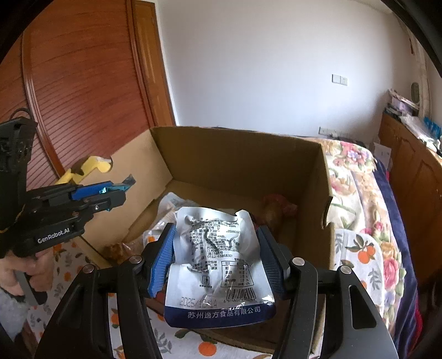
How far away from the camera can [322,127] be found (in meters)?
1.51

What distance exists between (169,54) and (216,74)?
68.8 centimetres

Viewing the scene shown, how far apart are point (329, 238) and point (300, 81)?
1776mm

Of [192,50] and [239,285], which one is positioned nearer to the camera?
[239,285]

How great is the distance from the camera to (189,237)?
0.10m

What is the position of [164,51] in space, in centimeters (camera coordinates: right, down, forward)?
(-64.4, -160.9, 155.4)

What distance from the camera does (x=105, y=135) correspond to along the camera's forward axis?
753mm

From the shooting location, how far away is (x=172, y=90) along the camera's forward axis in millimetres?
1900

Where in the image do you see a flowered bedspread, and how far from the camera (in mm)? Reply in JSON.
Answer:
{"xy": [356, 177], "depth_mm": 659}

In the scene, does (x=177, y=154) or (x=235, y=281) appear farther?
(x=177, y=154)

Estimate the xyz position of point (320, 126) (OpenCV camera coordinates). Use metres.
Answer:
(1.114, -0.610, 1.518)

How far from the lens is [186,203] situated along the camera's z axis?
0.30 meters

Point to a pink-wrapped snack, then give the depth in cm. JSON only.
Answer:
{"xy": [276, 207], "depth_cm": 24.0}

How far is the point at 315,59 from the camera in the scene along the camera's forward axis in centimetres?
110.0

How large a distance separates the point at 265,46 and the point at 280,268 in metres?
1.85

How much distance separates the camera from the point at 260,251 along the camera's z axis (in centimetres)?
10.3

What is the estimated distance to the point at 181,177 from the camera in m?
0.35

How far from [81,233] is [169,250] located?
0.09 metres

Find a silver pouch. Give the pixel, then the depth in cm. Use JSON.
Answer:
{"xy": [218, 263], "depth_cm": 9.4}

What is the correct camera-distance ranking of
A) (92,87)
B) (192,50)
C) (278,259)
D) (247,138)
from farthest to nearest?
(192,50) > (92,87) > (247,138) > (278,259)
